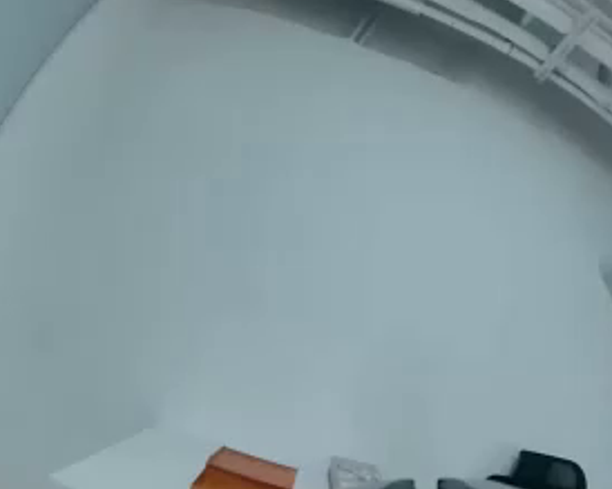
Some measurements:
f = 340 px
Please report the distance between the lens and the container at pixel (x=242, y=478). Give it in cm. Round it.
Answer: 77 cm
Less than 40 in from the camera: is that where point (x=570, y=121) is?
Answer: no
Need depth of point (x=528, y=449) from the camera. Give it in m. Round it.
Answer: 1.03 m
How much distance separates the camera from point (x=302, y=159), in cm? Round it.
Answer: 141 cm
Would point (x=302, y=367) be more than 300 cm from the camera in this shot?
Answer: no
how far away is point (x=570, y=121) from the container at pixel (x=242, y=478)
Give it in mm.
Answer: 2256 mm
